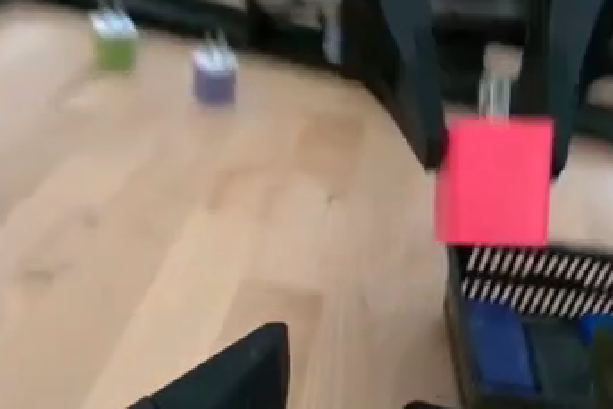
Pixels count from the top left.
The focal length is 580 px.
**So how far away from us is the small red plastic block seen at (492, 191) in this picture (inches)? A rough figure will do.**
About 7 inches.

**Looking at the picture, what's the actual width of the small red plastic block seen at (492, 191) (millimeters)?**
Just about 35 millimeters.

